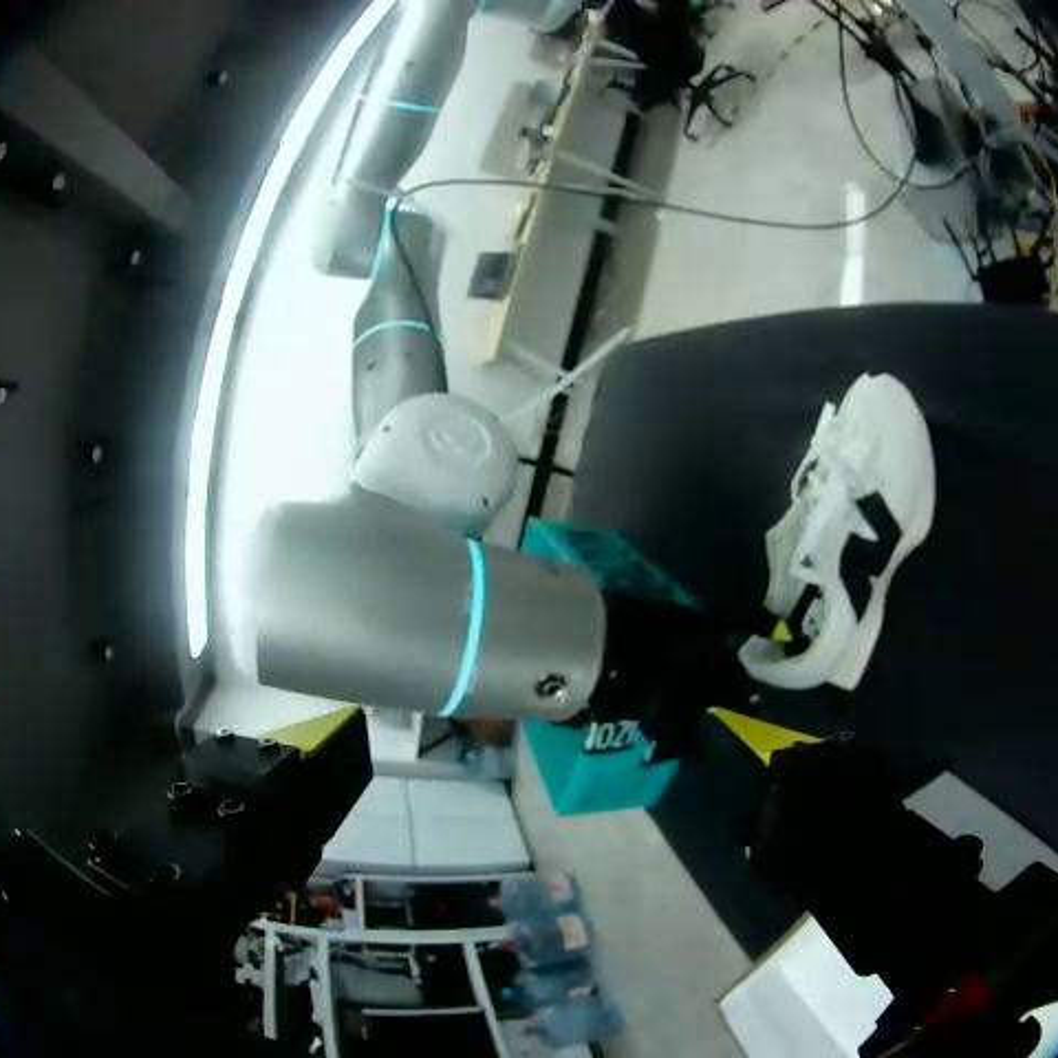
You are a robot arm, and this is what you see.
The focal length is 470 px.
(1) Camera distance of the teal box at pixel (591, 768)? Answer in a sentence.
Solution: The camera's distance to the teal box at pixel (591, 768) comes out to 50.2 cm.
